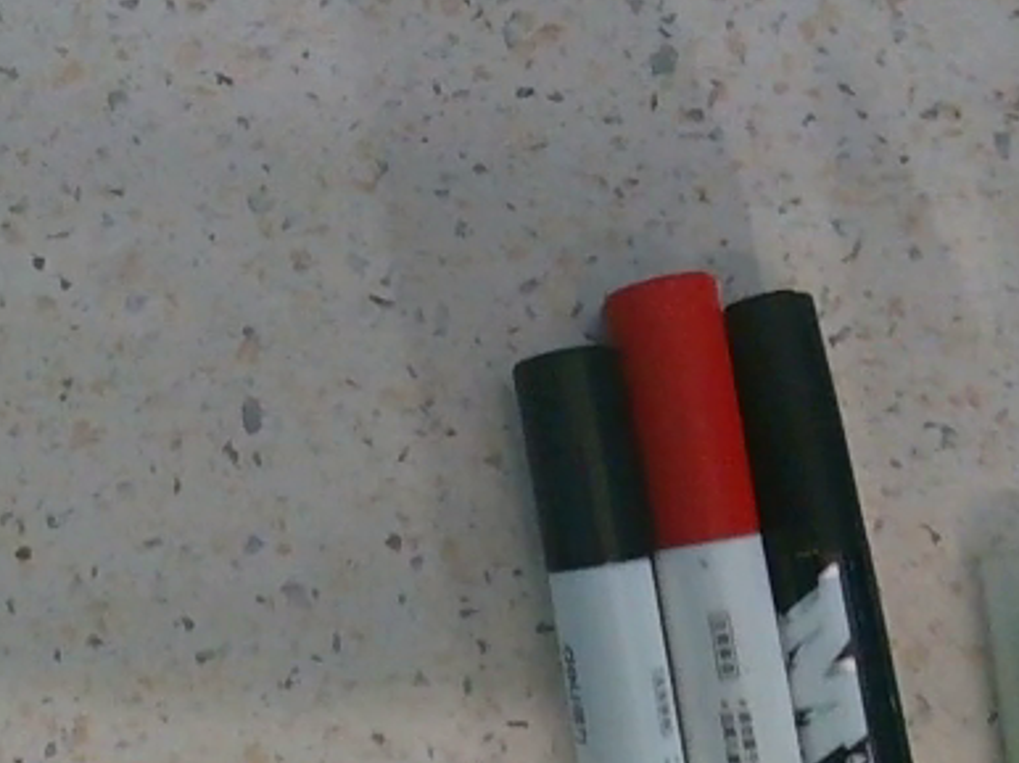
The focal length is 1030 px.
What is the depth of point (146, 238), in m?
0.161
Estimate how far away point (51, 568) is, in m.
0.159
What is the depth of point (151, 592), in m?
0.159
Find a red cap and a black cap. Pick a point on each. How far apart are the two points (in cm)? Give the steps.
Red cap: pixel (674, 397), depth ≈ 14.4 cm
Black cap: pixel (576, 458), depth ≈ 14.4 cm
Gap across the image ≈ 1.6 cm
Depth gap = 14.4 − 14.4 = 0.0 cm
Distance = √(gap across the image² + depth gap²) = √(1.6² + 0.0²) = 1.6 cm
